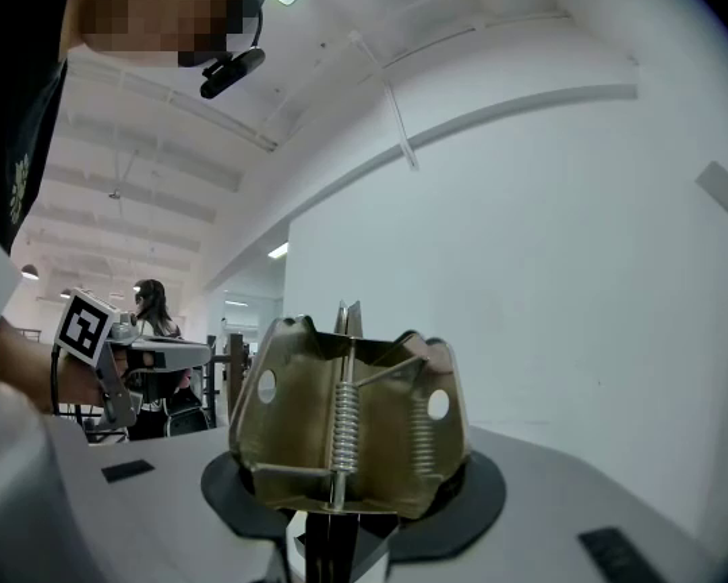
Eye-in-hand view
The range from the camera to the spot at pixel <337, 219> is 48 inches.
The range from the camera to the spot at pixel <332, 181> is 48 inches.
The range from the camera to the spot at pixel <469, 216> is 29 inches.
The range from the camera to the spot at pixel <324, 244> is 49 inches.
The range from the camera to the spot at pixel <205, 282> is 126 inches.
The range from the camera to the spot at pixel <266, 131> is 73 inches.
